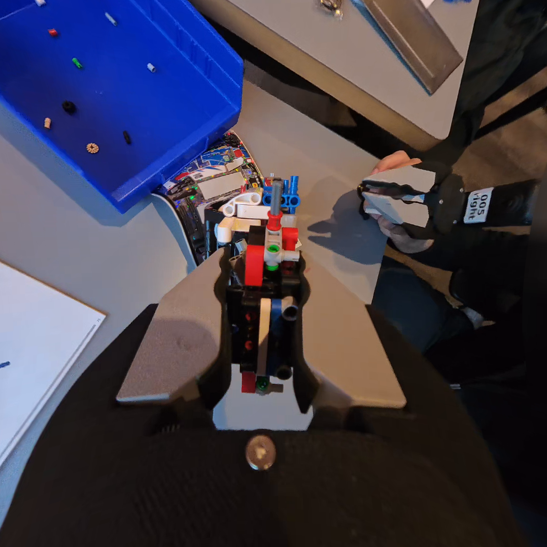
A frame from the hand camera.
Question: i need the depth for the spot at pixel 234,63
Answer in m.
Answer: Approximately 0.29 metres.

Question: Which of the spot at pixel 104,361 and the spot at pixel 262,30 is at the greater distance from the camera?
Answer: The spot at pixel 262,30.

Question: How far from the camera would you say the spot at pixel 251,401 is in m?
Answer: Approximately 0.32 metres.

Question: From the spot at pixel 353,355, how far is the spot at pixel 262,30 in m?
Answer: Approximately 0.43 metres.

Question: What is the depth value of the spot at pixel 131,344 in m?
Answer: Approximately 0.08 metres.

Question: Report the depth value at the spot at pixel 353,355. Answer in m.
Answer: Approximately 0.07 metres.

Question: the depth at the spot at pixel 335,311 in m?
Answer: Approximately 0.09 metres.

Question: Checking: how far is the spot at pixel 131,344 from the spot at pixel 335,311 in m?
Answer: Approximately 0.07 metres.

